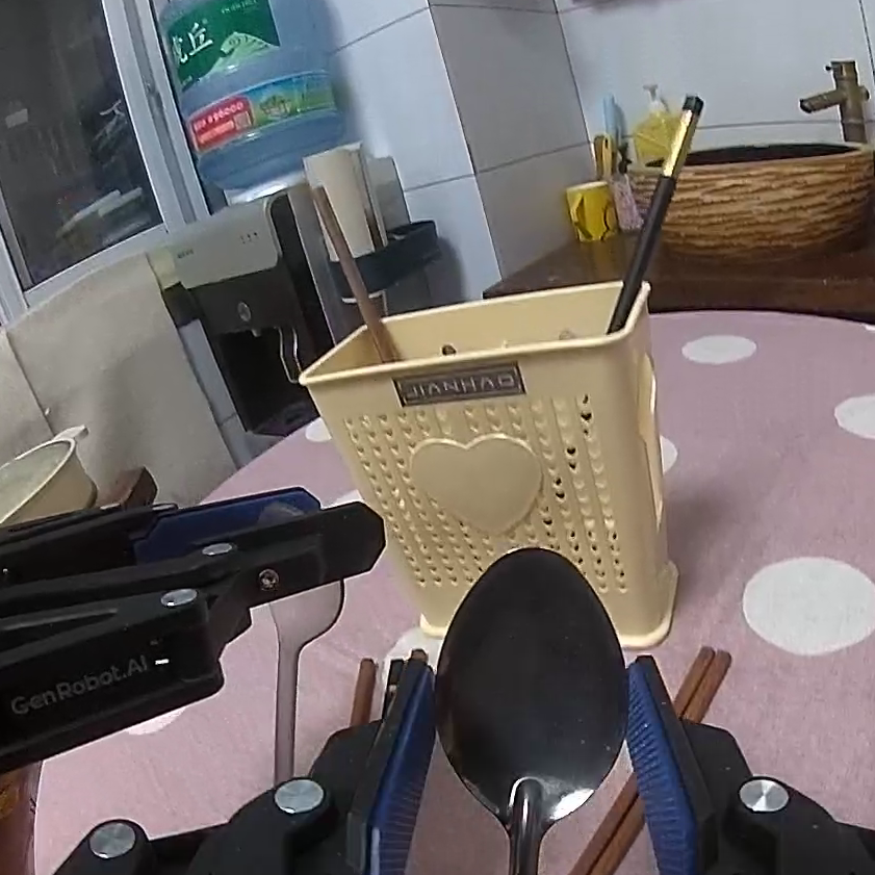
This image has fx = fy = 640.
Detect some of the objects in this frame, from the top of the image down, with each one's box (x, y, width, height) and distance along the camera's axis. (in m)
1. brass faucet: [800, 60, 70, 85], 0.785 m
2. woven brown basin: [633, 144, 242, 114], 0.692 m
3. yellow mug: [565, 181, 55, 61], 1.079 m
4. cream plastic utensil basket: [301, 283, 376, 364], 0.243 m

